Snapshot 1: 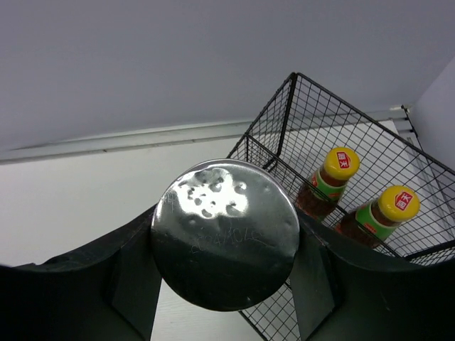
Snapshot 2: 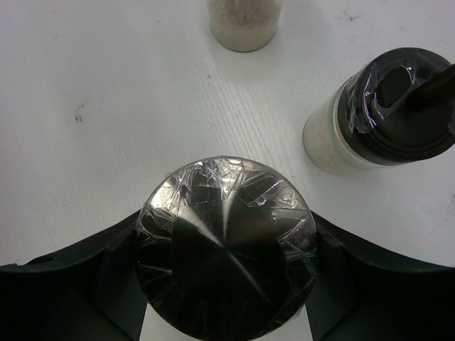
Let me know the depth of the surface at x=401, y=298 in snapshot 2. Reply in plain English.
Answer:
Its depth is about 0.054 meters.
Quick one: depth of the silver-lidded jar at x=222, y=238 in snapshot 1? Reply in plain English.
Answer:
It's about 0.108 meters away.
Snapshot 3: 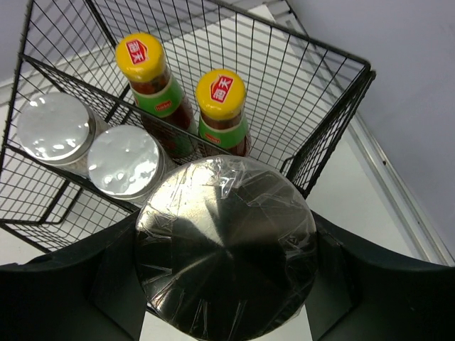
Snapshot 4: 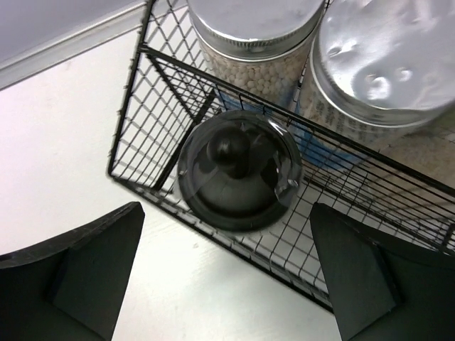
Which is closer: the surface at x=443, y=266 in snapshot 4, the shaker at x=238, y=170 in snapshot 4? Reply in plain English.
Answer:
Should be the surface at x=443, y=266 in snapshot 4.
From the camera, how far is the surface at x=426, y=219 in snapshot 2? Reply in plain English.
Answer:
Roughly 0.247 meters.
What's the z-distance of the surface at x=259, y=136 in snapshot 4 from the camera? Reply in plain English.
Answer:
About 0.134 meters.
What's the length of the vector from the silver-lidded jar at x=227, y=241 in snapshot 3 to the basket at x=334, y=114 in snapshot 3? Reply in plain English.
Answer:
Somewhere around 0.179 meters.
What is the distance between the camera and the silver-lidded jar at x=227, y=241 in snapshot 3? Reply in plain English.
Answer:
0.099 meters from the camera.
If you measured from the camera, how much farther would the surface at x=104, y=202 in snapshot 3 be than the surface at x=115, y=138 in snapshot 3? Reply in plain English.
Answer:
Depth difference is 0.172 meters.
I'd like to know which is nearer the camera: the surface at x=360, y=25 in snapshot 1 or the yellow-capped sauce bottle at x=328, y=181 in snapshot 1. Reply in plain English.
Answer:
The yellow-capped sauce bottle at x=328, y=181 in snapshot 1 is in front.
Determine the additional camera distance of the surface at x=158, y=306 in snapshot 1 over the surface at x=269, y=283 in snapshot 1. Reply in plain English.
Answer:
0.327 meters.
